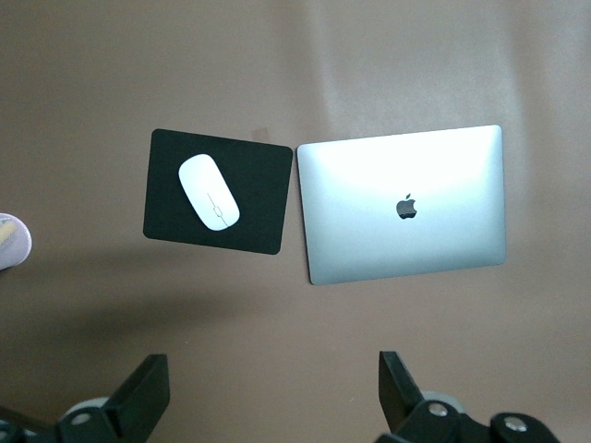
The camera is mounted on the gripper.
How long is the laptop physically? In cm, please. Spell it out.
thirty centimetres
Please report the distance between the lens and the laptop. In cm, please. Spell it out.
fifty-three centimetres
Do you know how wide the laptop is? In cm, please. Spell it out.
twenty-one centimetres
